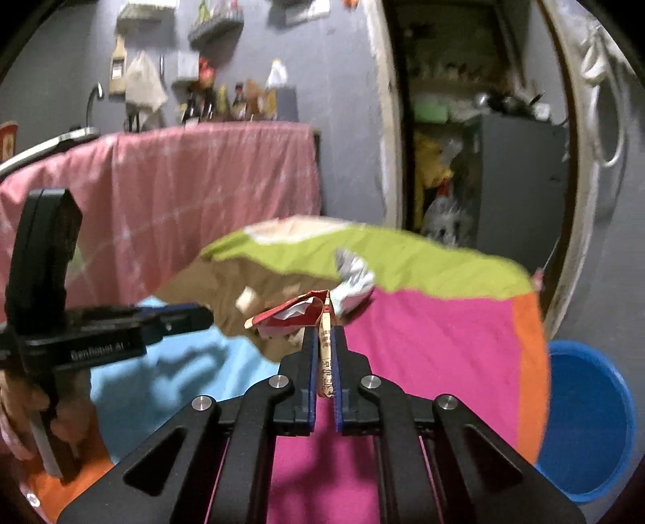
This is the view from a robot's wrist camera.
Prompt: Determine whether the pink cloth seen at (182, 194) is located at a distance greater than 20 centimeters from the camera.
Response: Yes

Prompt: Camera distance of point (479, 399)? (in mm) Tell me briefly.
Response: The z-distance from the camera to point (479, 399) is 131 millimeters.

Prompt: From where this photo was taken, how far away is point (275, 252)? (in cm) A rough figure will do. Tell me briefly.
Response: Point (275, 252) has a depth from the camera of 39 centimeters.

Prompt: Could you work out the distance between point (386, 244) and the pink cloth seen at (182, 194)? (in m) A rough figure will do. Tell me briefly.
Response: Taking depth into account, point (386, 244) and the pink cloth seen at (182, 194) are 0.35 meters apart.

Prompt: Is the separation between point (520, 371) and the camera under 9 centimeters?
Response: No

